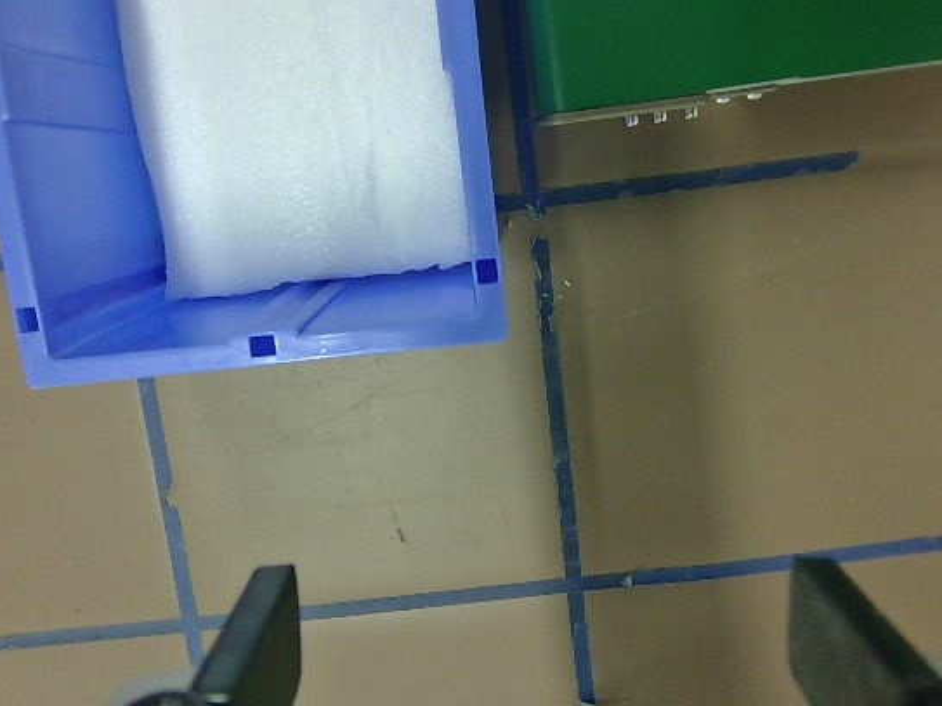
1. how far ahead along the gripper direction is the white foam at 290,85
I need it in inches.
10.0 in
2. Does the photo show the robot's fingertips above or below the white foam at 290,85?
Below
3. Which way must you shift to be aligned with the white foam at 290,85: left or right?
Left
